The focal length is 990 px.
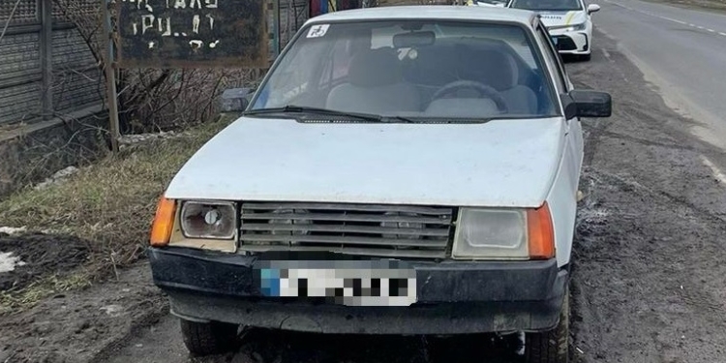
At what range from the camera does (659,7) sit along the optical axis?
225 ft

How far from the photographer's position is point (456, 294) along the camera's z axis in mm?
3820

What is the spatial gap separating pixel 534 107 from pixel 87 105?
6975 mm

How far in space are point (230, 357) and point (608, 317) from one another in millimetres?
1924

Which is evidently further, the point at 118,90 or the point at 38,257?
the point at 118,90

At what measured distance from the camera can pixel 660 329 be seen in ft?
16.0

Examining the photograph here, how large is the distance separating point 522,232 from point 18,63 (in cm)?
706

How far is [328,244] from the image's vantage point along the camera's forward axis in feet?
12.8

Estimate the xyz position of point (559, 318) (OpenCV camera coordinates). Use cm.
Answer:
(83, 58, 413)

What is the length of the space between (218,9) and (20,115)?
2.24 m

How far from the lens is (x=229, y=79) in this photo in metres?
12.8

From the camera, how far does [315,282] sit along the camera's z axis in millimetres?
3879

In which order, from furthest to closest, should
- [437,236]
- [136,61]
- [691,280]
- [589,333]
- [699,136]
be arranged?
[699,136] > [136,61] > [691,280] > [589,333] > [437,236]

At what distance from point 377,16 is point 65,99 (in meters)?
5.71

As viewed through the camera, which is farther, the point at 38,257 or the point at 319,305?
the point at 38,257

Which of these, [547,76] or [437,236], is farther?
[547,76]

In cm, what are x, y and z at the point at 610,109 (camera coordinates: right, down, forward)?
(136, -40, 543)

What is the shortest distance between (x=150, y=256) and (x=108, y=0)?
5.46 metres

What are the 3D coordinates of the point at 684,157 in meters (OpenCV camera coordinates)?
(3.17, -0.24, 9.65)

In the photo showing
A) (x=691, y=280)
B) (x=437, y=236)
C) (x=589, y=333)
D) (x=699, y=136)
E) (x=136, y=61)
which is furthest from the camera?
(x=699, y=136)

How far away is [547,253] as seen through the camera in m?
3.86

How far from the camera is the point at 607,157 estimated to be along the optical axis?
981 centimetres

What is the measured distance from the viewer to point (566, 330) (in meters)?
4.22
